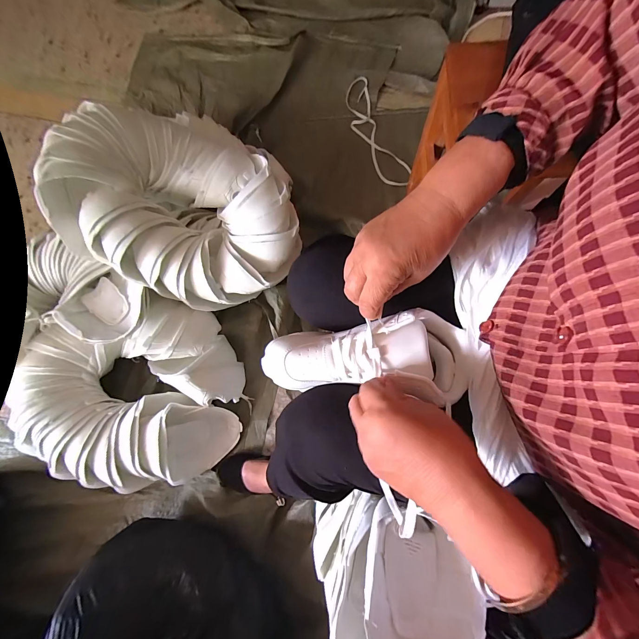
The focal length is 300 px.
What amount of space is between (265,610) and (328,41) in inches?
66.45

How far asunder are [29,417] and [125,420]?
0.203 meters

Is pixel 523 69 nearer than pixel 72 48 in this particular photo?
Yes

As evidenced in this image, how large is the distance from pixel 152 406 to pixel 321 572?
20.05 inches

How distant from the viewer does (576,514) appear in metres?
0.258

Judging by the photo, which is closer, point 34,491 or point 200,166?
point 200,166

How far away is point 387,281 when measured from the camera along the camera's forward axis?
0.273 meters

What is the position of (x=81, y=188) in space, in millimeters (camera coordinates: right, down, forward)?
(-506, -279, 632)

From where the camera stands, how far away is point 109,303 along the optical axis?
27.99 inches

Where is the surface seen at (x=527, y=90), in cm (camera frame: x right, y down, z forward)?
(17.4, -19.1, 24.9)

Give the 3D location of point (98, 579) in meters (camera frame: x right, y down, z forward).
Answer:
(-0.421, 0.497, 0.568)

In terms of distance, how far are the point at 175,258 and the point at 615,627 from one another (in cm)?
76.5

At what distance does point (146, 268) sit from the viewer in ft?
2.202

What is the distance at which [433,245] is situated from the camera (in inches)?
10.56

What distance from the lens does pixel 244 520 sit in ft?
2.329

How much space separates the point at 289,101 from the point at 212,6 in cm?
53.0

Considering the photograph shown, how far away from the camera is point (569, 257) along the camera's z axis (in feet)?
0.653

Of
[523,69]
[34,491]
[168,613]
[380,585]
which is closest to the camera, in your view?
[523,69]

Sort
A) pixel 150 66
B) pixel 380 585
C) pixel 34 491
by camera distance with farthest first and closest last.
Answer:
1. pixel 150 66
2. pixel 34 491
3. pixel 380 585

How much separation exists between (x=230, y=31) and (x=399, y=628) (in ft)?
5.598

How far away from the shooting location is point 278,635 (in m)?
0.607

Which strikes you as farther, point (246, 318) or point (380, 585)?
point (246, 318)

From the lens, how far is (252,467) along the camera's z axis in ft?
2.281
